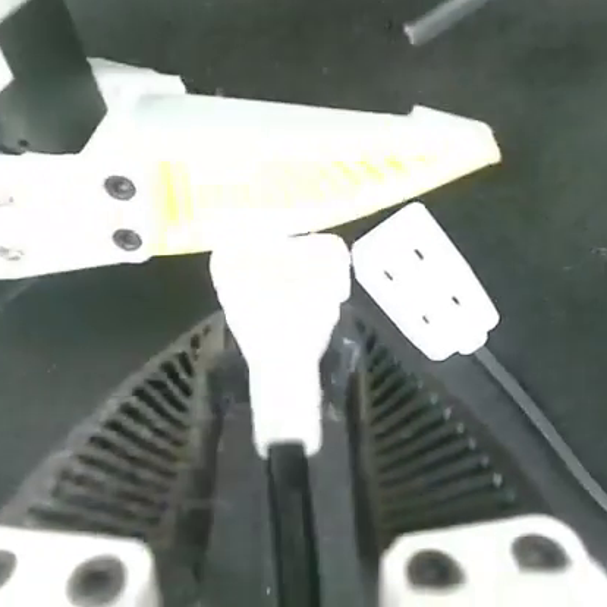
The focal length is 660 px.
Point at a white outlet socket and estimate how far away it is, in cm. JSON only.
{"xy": [427, 282], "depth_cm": 21.7}
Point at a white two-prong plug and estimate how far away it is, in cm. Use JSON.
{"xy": [280, 307], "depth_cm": 11.5}
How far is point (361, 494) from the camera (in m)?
0.090
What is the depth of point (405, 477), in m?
0.091
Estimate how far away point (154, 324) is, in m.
0.234
